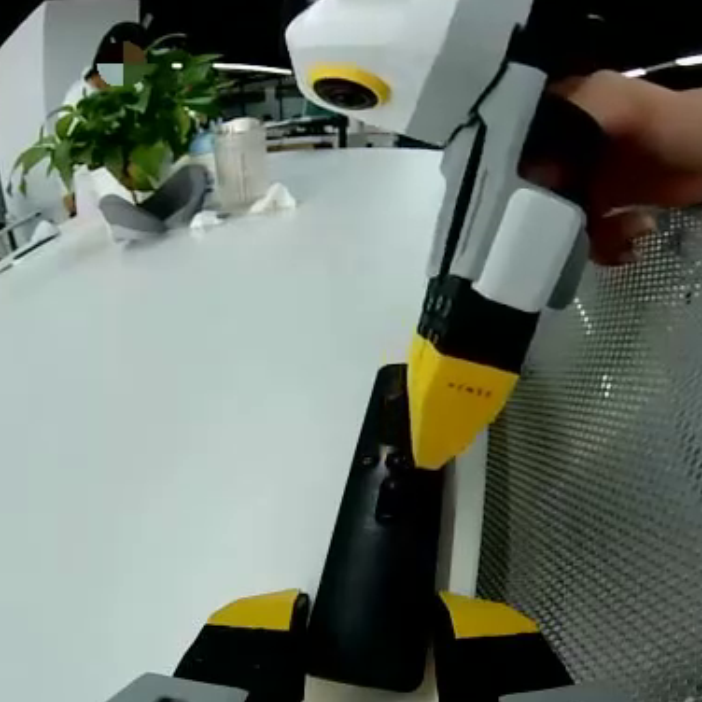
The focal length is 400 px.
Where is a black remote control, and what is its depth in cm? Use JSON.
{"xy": [370, 611], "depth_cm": 11.1}
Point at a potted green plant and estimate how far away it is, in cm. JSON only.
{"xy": [129, 129], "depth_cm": 39.1}
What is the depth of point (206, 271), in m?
0.350
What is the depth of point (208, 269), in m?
0.353
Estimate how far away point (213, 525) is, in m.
0.149
